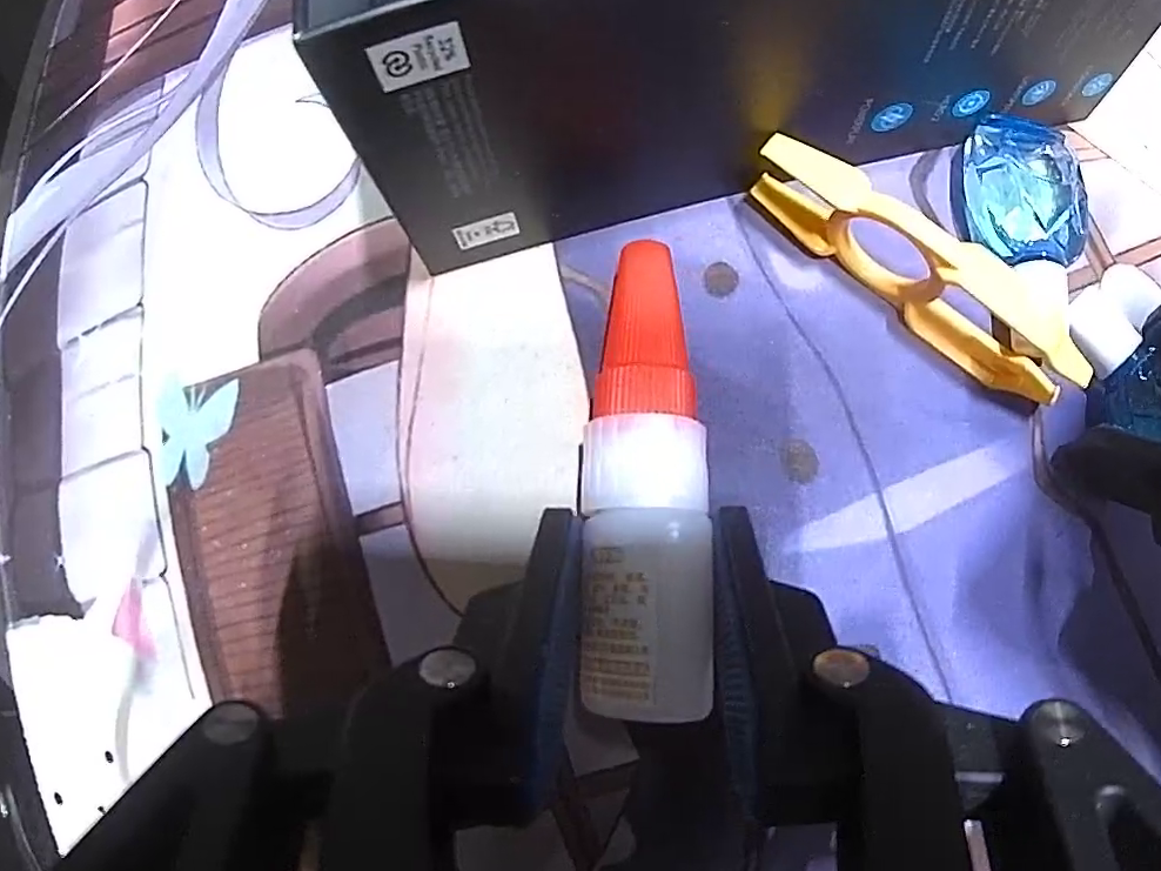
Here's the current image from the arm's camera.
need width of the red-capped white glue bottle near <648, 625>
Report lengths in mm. That'd be about 21 millimeters.
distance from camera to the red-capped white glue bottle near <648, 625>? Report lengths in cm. 10.8 centimeters from the camera.
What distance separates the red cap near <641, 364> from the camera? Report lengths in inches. Around 4.9 inches.
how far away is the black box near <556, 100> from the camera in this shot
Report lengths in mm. The black box near <556, 100> sits about 107 millimeters away.
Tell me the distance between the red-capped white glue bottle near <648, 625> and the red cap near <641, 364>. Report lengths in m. Close to 0.044 meters.
